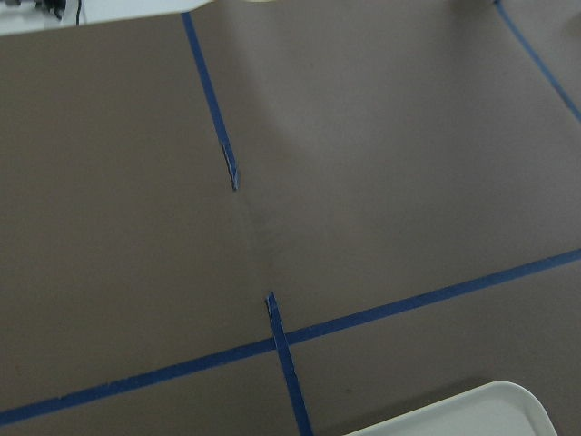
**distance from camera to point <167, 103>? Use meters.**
0.394

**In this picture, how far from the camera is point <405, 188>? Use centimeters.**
37.6

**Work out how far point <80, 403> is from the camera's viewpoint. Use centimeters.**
29.2

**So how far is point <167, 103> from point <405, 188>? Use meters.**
0.232

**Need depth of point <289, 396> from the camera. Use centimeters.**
30.1

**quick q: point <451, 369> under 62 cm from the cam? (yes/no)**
yes

